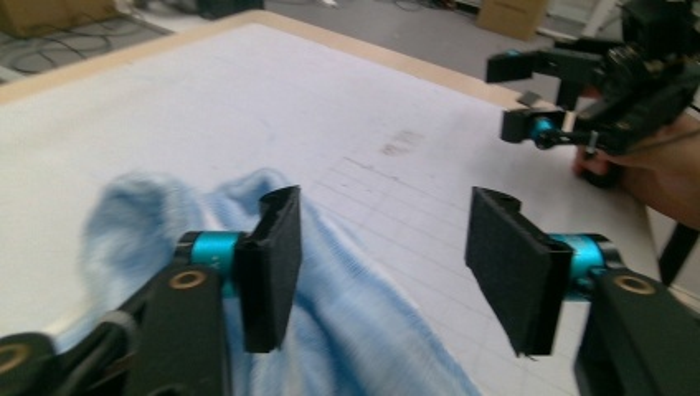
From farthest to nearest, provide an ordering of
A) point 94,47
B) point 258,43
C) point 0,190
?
point 94,47 → point 258,43 → point 0,190

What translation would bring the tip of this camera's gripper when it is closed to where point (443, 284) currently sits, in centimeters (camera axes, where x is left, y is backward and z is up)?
(-4.8, -10.7, -4.6)

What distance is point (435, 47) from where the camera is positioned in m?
2.33

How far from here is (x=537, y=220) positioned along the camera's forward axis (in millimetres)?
275

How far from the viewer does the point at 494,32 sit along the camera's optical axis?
2690 millimetres

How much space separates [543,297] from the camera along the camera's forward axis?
0.07 meters

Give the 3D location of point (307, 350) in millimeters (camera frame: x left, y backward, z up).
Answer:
(20, -168, -72)

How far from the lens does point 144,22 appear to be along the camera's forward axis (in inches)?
79.16

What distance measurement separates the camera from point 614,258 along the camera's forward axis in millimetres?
73

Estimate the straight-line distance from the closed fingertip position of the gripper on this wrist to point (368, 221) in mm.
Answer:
139

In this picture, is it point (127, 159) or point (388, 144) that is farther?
point (388, 144)

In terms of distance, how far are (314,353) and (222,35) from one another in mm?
433

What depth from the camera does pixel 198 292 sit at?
0.06 m

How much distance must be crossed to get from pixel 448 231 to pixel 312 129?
0.502 feet

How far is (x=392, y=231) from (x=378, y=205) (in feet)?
0.09

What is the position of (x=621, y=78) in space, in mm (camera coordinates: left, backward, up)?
(-186, -244, 82)

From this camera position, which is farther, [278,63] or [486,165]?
[278,63]

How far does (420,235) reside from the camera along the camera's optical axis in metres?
0.25

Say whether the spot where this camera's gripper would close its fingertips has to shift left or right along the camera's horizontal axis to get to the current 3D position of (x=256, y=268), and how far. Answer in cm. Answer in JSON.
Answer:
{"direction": "left", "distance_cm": 2.8}

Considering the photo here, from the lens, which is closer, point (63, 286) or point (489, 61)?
point (63, 286)

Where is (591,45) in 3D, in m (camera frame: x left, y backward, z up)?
(-0.193, -0.284, 0.122)

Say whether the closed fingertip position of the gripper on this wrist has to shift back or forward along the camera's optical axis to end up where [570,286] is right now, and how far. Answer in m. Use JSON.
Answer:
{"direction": "back", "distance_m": 0.041}

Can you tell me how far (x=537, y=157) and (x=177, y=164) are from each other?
31.8 centimetres

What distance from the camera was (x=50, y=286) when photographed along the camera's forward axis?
0.618 ft

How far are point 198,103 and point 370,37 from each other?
2.23m

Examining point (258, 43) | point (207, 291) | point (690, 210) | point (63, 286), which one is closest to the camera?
point (207, 291)

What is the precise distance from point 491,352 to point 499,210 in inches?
5.40
